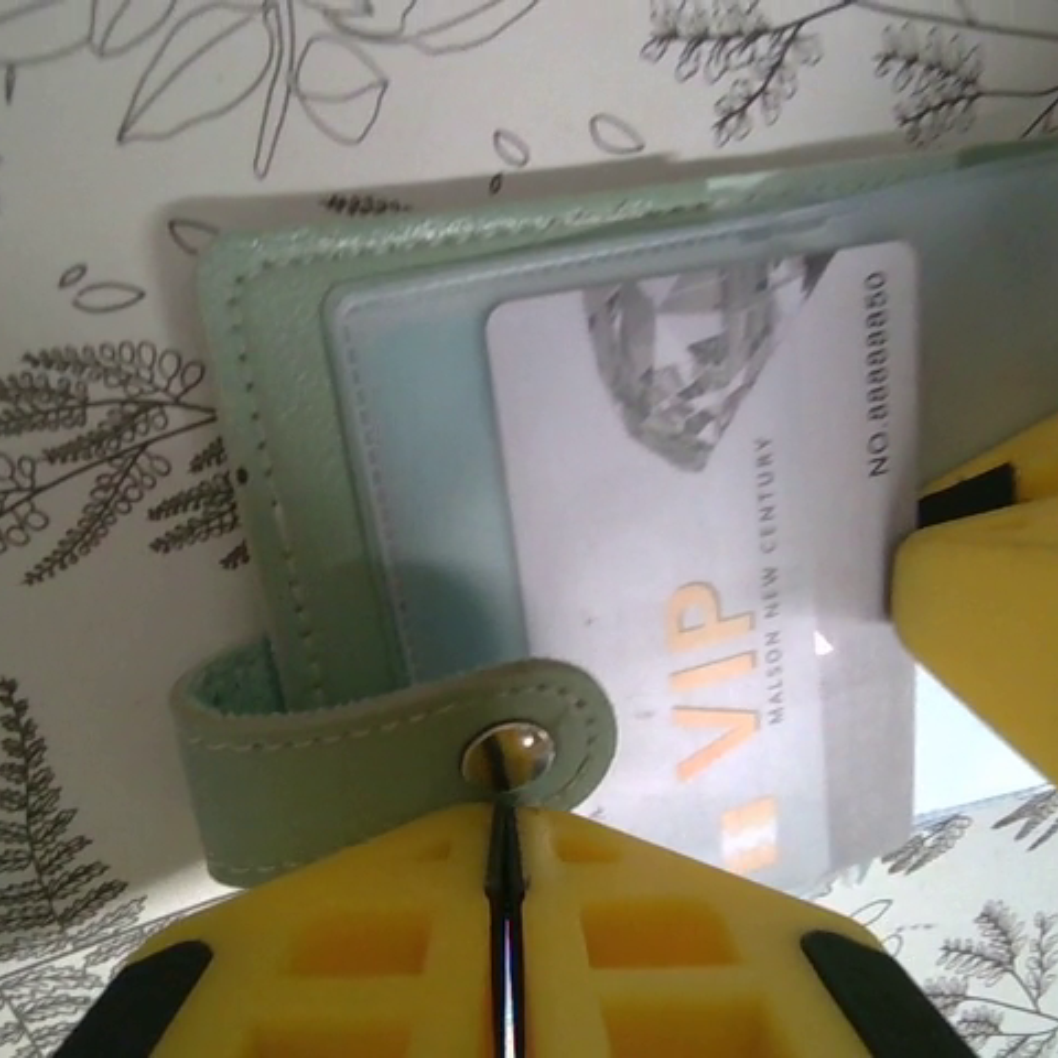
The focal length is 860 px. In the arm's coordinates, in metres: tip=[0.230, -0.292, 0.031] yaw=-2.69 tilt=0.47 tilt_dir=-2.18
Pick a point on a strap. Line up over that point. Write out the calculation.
Strap: pixel (289, 787)
Going straight down, the gripper lands at: (451, 775)
Error right in the picture ≈ -0.022 m
Error up in the picture ≈ 0.011 m
Picture right, in the arm's axes = (cos(yaw), sin(yaw)) = (cos(-2.69), sin(-2.69)) = (-0.900, -0.436)
Picture up, in the arm's axes = (-sin(yaw), cos(yaw)) = (0.436, -0.900)
Move = error right · picture right + error up · picture up = -0.022 · (-0.900, -0.436) + 0.011 · (0.436, -0.900) = (0.025, 0.000) m
Goal = tip + move = (0.230, -0.292) + (0.025, 0.000) = (0.255, -0.292) m
Distance to move = √(0.025² + 0.000²) = 0.025 m
Lined up already (within 0.02 m)? 0.025 ≥ 0.02, so no
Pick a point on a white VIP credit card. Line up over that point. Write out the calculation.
White VIP credit card: pixel (706, 428)
Going straight down, the gripper lands at: (451, 775)
Error right in the picture ≈ 0.029 m
Error up in the picture ≈ 0.042 m
Picture right, in the arm's axes = (cos(yaw), sin(yaw)) = (cos(-2.69), sin(-2.69)) = (-0.900, -0.436)
Picture up, in the arm's axes = (-sin(yaw), cos(yaw)) = (0.436, -0.900)
Move = error right · picture right + error up · picture up = 0.029 · (-0.900, -0.436) + 0.042 · (0.436, -0.900) = (-0.008, -0.050) m
Goal = tip + move = (0.230, -0.292) + (-0.008, -0.050) = (0.222, -0.342) m
Distance to move = √((-0.008)² + (-0.050)²) = 0.051 m
Lined up already (within 0.02 m)? 0.051 ≥ 0.02, so no
